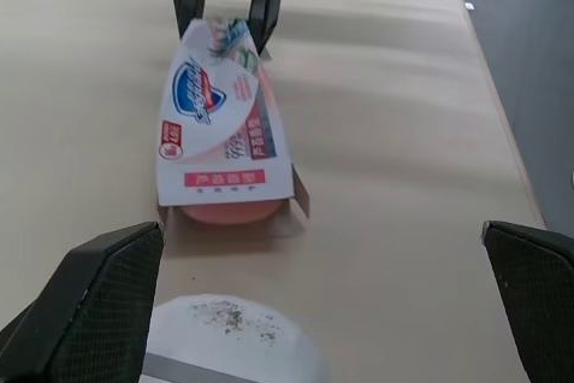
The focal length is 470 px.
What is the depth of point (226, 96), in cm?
23.0
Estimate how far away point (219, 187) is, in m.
0.203
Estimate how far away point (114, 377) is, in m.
0.073
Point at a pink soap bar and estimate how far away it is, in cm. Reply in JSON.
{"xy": [231, 212], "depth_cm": 20.8}
